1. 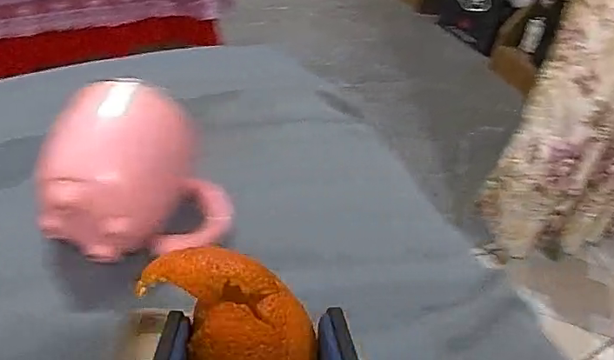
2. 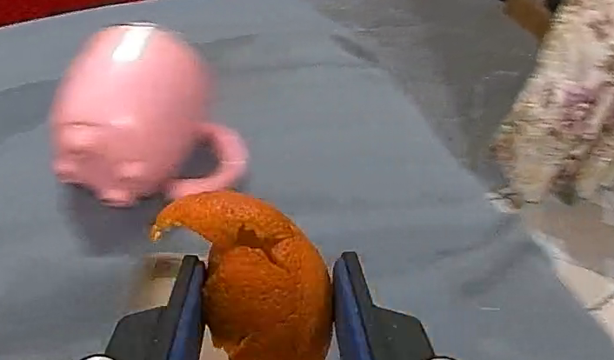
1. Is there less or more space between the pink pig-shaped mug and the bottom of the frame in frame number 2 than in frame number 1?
More.
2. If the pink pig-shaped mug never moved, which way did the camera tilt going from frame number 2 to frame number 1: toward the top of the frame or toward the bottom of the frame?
Toward the top of the frame.
